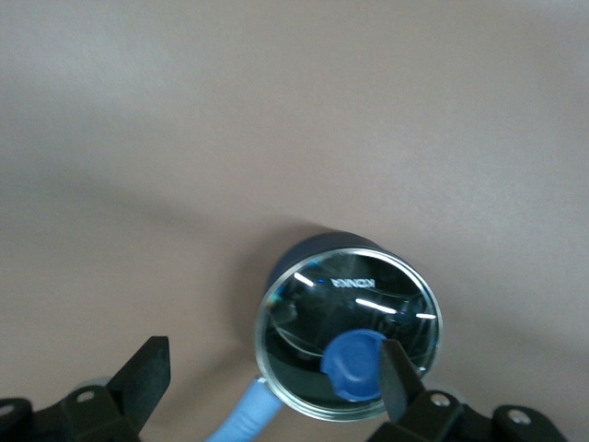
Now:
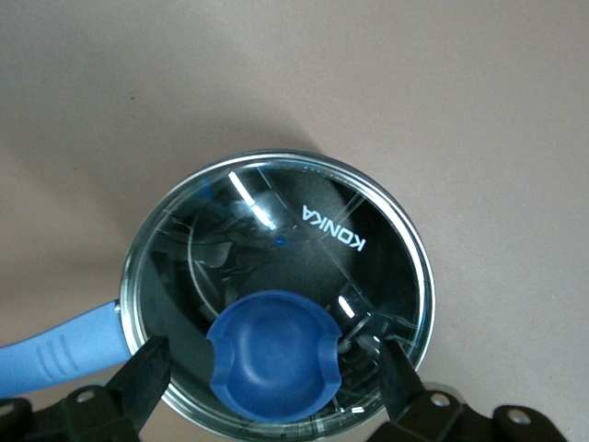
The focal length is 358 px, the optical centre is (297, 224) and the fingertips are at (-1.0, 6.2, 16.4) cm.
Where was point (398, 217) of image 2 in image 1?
[382, 256]
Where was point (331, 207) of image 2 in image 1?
[346, 271]
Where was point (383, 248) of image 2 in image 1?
[384, 276]
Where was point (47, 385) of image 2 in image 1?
[249, 439]
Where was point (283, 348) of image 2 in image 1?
[361, 357]
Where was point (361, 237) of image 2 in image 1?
[370, 278]
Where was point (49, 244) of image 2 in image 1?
[191, 363]
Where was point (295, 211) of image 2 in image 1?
[328, 284]
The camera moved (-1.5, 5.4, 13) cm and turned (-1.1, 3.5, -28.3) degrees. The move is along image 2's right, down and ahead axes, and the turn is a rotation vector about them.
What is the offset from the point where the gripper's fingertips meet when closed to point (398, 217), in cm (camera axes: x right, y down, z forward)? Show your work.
In image 1: (382, 256)
Lens distortion: small
Without the rotation = (382, 256) rotated by (1.1, -3.5, 28.3) degrees = (337, 280)
Shift in y = 280 - 217 = 63 px
Pixels from centre = 280 - 224 = 56 px
Depth = (focal length · move down - pixels from centre · move ahead) / shift = (358 · 5.4 - 56 · 13) / 63 = (1933.2 - 728) / 63 = 1205.2 / 63 = 19.1 cm
Right of the camera = (x - centre x) · depth / focal length = (398 - 297) · 19.1 / 358 = 5.4 cm
Down from the camera = (y - centre y) · depth / focal length = (217 - 224) · 19.1 / 358 = -0.4 cm
From the fingertips = (right, down, depth) - fingertips = (5.4, -0.4, 19.1) - (-1.0, 6.2, 16.4) = (6.4, -6.6, 2.7) cm
Between the fingers? no
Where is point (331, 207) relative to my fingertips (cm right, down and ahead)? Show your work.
In image 1: (346, 271)
Lens distortion: small
Without the rotation = (346, 271) rotated by (1.1, -3.5, 28.3) degrees = (298, 276)
Shift in y = 276 - 207 = 69 px
Pixels from centre = 276 - 224 = 52 px
Depth = (focal length · move down - pixels from centre · move ahead) / shift = (358 · 5.4 - 52 · 13) / 69 = (1933.2 - 676) / 69 = 1257.2 / 69 = 18.2 cm
Right of the camera = (x - centre x) · depth / focal length = (331 - 297) · 18.2 / 358 = 1.7 cm
Down from the camera = (y - centre y) · depth / focal length = (207 - 224) · 18.2 / 358 = -0.9 cm
From the fingertips = (right, down, depth) - fingertips = (1.7, -0.9, 18.2) - (-1.0, 6.2, 16.4) = (2.7, -7.1, 1.8) cm
Between the fingers? no
